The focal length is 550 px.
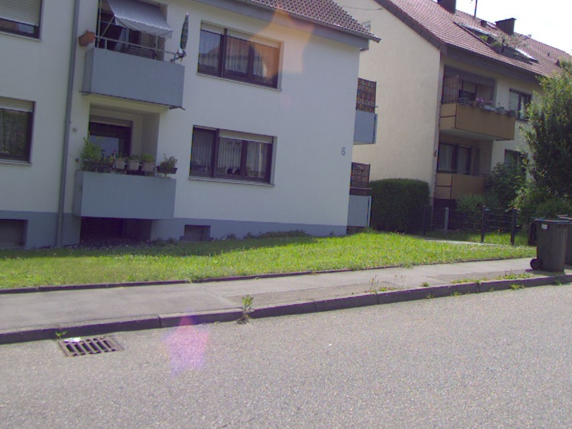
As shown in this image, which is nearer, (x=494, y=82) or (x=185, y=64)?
(x=185, y=64)

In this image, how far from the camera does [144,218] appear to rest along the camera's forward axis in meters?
13.7

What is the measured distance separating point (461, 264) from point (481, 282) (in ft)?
2.68

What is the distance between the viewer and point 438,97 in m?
22.2

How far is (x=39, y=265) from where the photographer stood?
6.94 metres

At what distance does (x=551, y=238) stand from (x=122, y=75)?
9315 millimetres

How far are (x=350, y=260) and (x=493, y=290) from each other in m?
2.25

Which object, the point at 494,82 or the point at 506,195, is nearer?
the point at 506,195

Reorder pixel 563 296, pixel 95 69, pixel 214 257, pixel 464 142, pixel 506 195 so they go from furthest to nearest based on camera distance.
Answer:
pixel 464 142 > pixel 506 195 > pixel 95 69 > pixel 214 257 > pixel 563 296

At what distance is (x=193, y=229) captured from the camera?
1465 cm

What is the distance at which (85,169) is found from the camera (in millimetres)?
11819

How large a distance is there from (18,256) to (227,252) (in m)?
3.58

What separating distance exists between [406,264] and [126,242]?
18.0ft

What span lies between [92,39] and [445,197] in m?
17.0

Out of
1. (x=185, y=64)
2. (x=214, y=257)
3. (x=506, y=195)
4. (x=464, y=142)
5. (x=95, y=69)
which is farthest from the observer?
(x=464, y=142)

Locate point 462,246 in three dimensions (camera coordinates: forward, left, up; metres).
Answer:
(10.93, -3.42, -0.59)

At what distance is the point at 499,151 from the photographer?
25.0 meters

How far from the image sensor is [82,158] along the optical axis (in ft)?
40.0

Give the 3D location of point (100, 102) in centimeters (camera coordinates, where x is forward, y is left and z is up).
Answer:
(1379, 480, 279)

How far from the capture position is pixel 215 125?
48.2ft

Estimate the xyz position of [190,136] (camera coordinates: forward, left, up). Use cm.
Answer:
(1450, 259, 201)

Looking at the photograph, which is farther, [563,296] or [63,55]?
[63,55]

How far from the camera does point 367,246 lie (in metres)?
10.5
